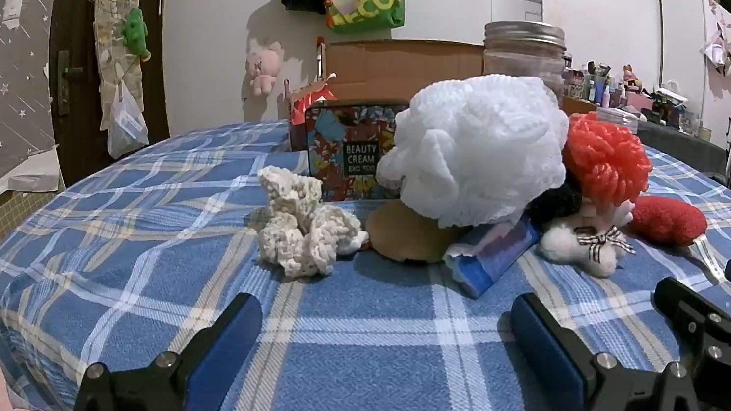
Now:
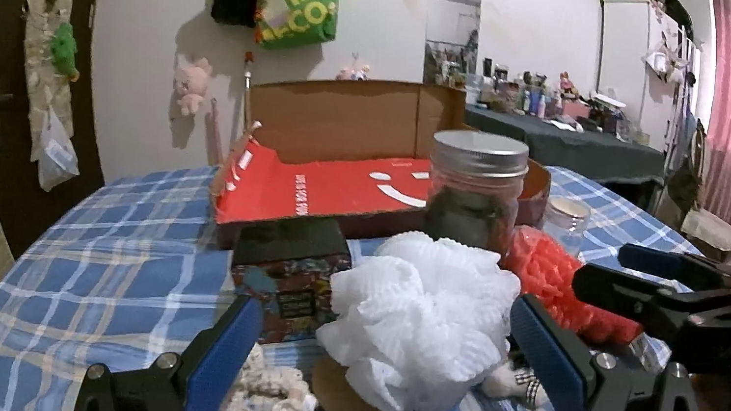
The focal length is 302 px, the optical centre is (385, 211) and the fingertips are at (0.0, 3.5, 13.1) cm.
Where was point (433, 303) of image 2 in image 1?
[485, 92]
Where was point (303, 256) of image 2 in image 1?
[372, 103]
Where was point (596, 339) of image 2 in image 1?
[655, 234]
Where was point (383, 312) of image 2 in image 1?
[439, 104]
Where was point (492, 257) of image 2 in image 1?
[538, 80]
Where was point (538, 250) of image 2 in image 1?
[585, 120]
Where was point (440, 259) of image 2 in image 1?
[490, 80]
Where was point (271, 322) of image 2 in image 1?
[334, 179]
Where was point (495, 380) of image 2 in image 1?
[555, 240]
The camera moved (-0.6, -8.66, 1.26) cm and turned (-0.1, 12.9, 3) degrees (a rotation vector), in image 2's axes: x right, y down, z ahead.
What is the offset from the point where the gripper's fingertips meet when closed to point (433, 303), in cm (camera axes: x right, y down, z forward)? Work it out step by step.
In image 1: (485, 92)
Lens distortion: noticeable, but triangulation still works here
With the camera's turn undone = (485, 92) rotated by (0.1, -12.9, -3) degrees = (408, 94)
Shift in y = 94 - 303 = -209 px
Pixels from centre = 94 - 211 = -117 px
Depth = (focal length * move down - pixels from centre * move ahead) / shift = (302 * (-8.66) - (-117) * 1.26) / (-209) = (-2615.32 - (-147.42)) / (-209) = -2467.9 / (-209) = 11.8 cm
Right of the camera ~ 2.0 cm
Down from the camera ~ 3.8 cm
From the fingertips = (right, down, depth) - fingertips = (2.0, 3.8, 11.8) - (0.0, 3.5, 13.1) = (2.0, 0.3, -1.3) cm
Between the fingers? yes
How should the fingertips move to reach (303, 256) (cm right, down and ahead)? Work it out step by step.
In image 1: (372, 103)
Lens distortion: small
With the camera's turn undone = (372, 103) rotated by (0.1, -12.9, -3) degrees = (296, 101)
Shift in y = 101 - 256 = -155 px
Pixels from centre = 101 - 211 = -110 px
Depth = (focal length * move down - pixels from centre * move ahead) / shift = (302 * (-8.66) - (-110) * 1.26) / (-155) = (-2615.32 - (-138.6)) / (-155) = -2476.72 / (-155) = 16.0 cm
Right of the camera ~ -4.5 cm
Down from the camera ~ 2.5 cm
From the fingertips = (right, down, depth) - fingertips = (-4.5, 2.5, 16.0) - (0.0, 3.5, 13.1) = (-4.5, -1.0, 2.9) cm
Between the fingers? no
